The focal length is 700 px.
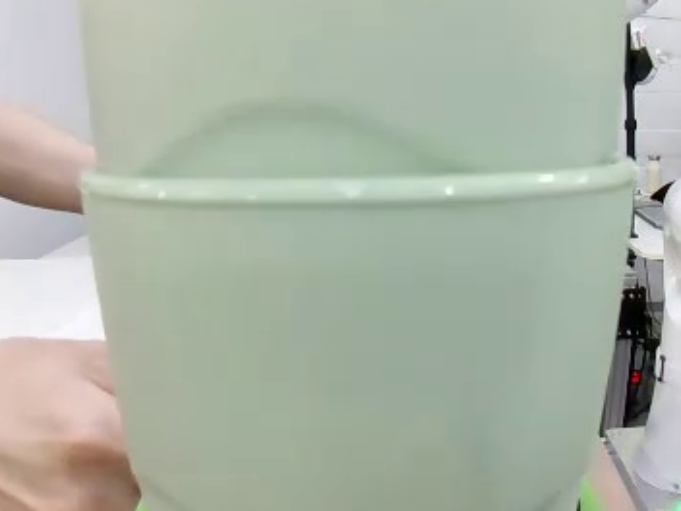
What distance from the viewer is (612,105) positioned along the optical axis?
0.250 feet

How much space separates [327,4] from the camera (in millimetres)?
61

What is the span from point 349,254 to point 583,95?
30 millimetres

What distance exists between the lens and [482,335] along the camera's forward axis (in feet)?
0.229

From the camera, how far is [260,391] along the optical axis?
0.232 ft

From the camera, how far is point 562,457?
0.082 meters

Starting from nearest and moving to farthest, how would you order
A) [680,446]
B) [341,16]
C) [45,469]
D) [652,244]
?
[341,16] → [45,469] → [680,446] → [652,244]

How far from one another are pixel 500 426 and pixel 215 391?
3.1cm

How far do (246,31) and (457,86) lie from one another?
0.020m

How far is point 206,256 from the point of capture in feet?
0.221

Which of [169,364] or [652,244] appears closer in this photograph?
[169,364]

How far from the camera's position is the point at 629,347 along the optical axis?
2093 millimetres

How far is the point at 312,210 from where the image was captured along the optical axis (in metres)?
0.064

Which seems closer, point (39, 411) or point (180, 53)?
point (180, 53)

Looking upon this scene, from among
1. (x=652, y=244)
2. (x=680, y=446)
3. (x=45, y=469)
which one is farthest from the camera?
(x=652, y=244)

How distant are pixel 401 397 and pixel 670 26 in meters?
3.958

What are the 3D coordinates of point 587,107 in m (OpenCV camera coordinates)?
(0.026, -0.016, 0.071)

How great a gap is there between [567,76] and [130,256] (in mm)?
49

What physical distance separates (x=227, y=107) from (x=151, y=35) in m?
0.011

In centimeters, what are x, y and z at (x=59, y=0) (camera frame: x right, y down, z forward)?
(-114.2, -105.6, 260.0)

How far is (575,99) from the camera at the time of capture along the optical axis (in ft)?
0.228

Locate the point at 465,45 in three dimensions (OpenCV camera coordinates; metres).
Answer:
(0.012, -0.019, 0.063)

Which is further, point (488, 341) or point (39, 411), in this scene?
point (39, 411)
